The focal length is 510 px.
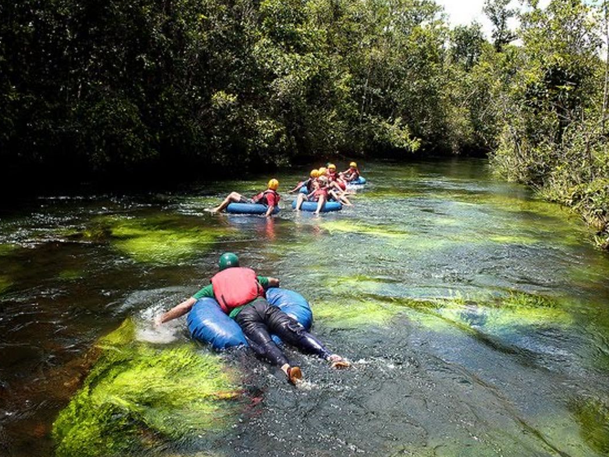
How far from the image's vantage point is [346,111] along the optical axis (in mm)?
30329

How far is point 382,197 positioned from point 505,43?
38796mm

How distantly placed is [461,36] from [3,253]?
4897 centimetres

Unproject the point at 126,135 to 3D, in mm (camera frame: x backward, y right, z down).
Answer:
(-14811, -5225, -2734)

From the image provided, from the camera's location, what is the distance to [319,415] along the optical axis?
4.19 metres

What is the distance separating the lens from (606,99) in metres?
13.4

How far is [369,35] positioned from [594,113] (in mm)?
20085

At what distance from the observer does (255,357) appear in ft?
16.5

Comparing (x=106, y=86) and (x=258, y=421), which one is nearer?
(x=258, y=421)

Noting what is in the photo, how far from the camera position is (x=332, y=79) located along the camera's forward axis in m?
28.0

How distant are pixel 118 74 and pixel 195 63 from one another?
3.82 meters

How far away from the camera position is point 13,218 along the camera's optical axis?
10.9 metres

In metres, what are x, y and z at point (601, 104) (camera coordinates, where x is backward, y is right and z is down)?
(-14.54, 8.50, -3.53)

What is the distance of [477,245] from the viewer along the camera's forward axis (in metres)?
10.5

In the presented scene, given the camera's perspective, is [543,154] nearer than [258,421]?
No

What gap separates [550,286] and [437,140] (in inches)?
1315

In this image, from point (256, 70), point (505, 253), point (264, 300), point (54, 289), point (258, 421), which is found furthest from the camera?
point (256, 70)

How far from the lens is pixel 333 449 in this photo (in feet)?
12.4

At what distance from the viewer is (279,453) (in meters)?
3.70

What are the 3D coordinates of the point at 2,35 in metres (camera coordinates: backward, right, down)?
(-12.25, -7.33, -4.68)

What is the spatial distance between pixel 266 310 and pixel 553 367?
307cm

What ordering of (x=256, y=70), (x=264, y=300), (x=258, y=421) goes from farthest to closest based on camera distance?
(x=256, y=70) > (x=264, y=300) > (x=258, y=421)

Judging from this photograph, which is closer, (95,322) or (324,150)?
(95,322)
